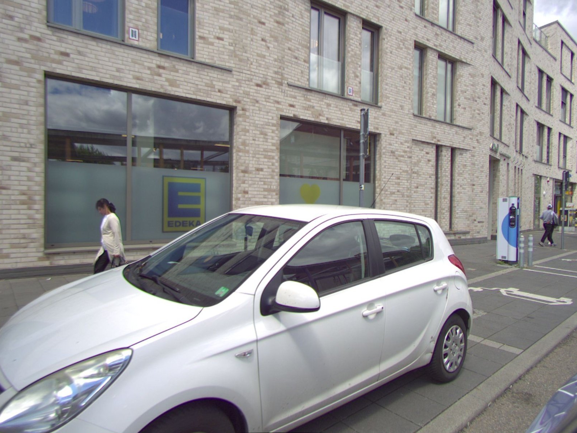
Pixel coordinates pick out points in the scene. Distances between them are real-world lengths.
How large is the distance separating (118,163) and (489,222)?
589 inches

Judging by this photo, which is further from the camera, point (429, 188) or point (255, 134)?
point (429, 188)

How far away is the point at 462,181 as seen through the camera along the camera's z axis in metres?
14.5

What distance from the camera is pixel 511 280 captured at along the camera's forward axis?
758 centimetres

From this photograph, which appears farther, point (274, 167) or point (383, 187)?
point (383, 187)

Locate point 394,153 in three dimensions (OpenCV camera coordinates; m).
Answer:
(3.54, -2.02, 12.05)

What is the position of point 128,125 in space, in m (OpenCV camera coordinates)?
(-3.42, -1.87, 7.56)

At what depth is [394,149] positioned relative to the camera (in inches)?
474

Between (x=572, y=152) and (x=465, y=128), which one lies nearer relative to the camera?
(x=465, y=128)

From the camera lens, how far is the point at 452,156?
14.4 m

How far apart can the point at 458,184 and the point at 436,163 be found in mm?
1726

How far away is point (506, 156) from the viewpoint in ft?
58.0

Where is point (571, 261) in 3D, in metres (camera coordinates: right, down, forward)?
(8.21, 1.26, 10.58)

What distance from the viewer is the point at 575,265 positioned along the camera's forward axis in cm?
987

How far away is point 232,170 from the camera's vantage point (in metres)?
8.91

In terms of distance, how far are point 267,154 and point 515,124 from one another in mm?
16017

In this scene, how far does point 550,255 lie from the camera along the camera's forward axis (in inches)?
459

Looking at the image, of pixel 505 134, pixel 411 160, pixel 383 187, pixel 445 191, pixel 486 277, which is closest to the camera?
pixel 486 277

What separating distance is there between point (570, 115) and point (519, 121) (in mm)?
12294

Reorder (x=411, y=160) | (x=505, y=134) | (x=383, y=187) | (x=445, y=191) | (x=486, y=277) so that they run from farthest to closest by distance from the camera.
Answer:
(x=505, y=134), (x=445, y=191), (x=411, y=160), (x=383, y=187), (x=486, y=277)

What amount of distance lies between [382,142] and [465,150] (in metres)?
4.93

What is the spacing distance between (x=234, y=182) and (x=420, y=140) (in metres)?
7.53

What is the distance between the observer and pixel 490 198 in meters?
15.7
